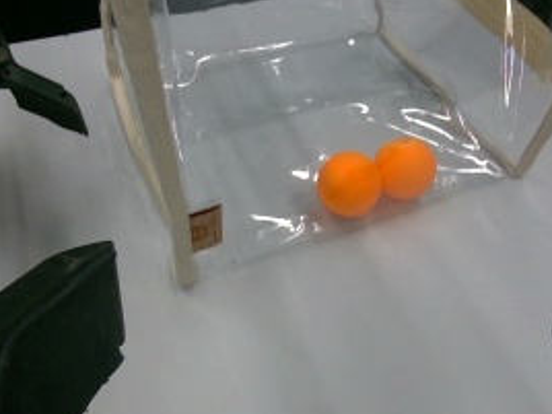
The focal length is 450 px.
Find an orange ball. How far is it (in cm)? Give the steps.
Pixel: (347, 182)
Edges: (349, 151), (349, 217)
Size in the image = 217 − 151 = 66 px
Real size ≈ 4.0 cm
Depth = focal length × real size ÷ size in the image = 450 × 4.0 ÷ 66 = 27.3 cm
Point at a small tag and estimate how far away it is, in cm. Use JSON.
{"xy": [204, 221], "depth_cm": 22.0}
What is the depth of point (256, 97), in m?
0.356
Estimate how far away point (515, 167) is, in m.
0.314
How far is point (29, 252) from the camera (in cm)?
27.0
